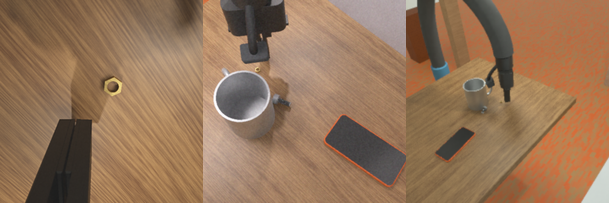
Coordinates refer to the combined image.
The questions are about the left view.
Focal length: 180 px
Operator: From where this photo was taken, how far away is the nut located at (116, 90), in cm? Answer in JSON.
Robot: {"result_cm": 10.7}
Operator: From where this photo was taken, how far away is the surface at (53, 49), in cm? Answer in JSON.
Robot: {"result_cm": 10.2}
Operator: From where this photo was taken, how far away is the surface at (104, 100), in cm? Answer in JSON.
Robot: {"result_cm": 11.3}
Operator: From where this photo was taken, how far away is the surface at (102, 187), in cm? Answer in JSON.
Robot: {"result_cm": 13.7}
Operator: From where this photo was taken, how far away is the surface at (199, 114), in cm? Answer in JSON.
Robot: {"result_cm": 11.7}
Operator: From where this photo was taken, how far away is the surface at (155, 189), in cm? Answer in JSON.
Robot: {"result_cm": 13.7}
